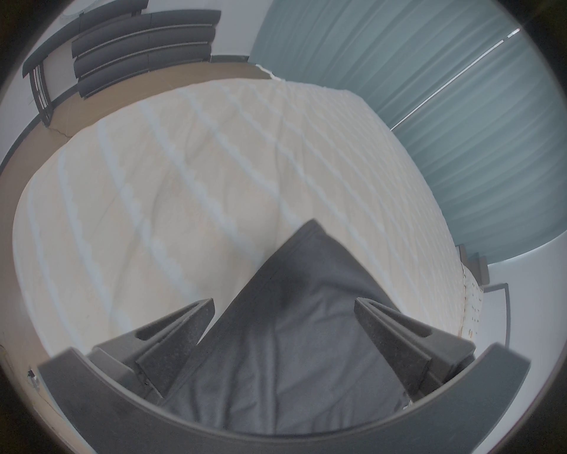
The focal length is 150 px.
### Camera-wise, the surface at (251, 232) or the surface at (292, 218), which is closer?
The surface at (251, 232).

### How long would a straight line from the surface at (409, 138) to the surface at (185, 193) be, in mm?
1466 mm.

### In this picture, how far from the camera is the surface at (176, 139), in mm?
165 mm.

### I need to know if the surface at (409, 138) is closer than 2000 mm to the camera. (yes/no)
Yes.

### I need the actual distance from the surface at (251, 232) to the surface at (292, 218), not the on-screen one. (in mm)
59 mm.

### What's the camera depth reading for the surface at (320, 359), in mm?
147 mm.

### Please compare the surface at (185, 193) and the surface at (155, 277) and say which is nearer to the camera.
The surface at (155, 277).

